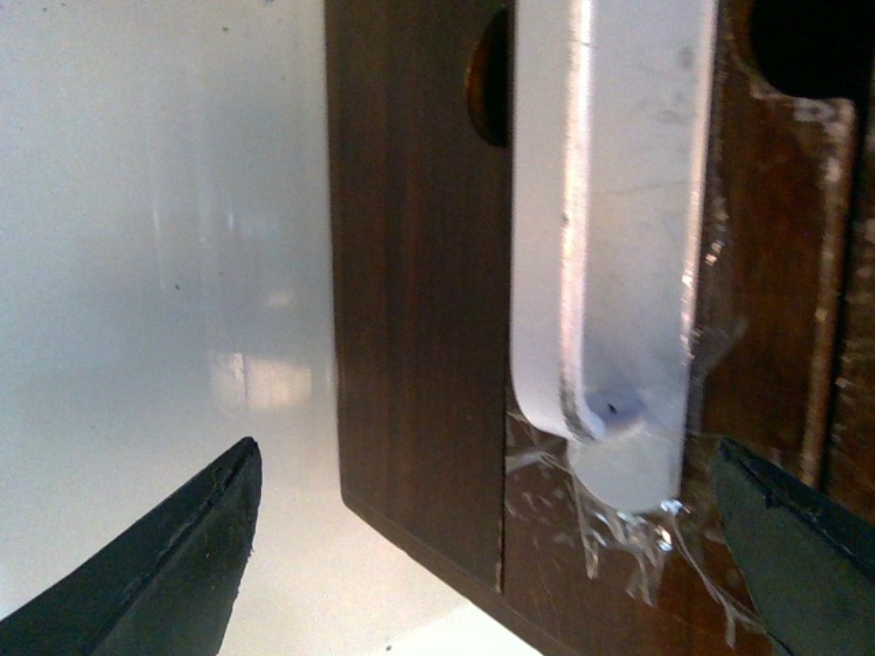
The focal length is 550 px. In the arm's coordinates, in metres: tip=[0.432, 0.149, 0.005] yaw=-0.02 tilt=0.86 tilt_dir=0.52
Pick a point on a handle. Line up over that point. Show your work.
Handle: at (611, 71)
Spot straight below the gripper: (169, 350)
Gap right in the image ≈ 0.033 m
Gap up in the image ≈ 0.076 m
Image right, in the arm's axes = (cos(yaw), sin(yaw)) = (cos(-0.02), sin(-0.02)) = (1.000, -0.020)
Image up, in the arm's axes = (-sin(yaw), cos(yaw)) = (0.020, 1.000)
Move = gap right × image right + gap up × image up = 0.033 × (1.000, -0.020) + 0.076 × (0.020, 1.000) = (0.035, 0.075) m
Target = tip + move = (0.432, 0.149) + (0.035, 0.075) = (0.467, 0.224) m
Length of the move = √(0.035² + 0.075²) = 0.083 m
Lined up before moving (within 0.02 m)? 0.083 ≥ 0.02, so no
